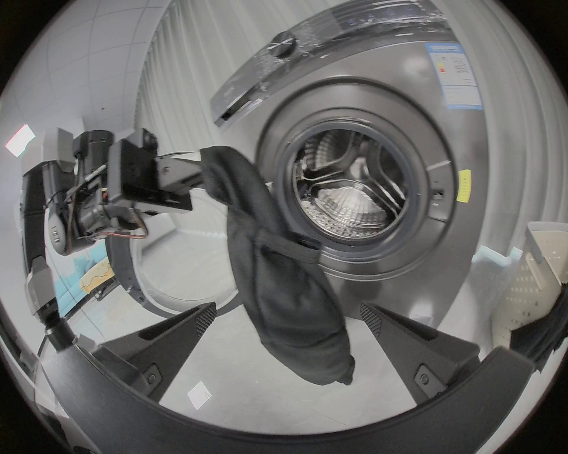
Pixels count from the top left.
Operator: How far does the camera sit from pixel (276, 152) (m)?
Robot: The depth is 0.349 m.
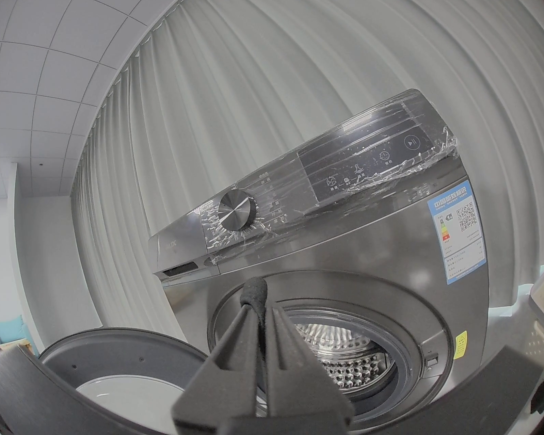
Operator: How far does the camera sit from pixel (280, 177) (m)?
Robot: The depth is 0.235 m.
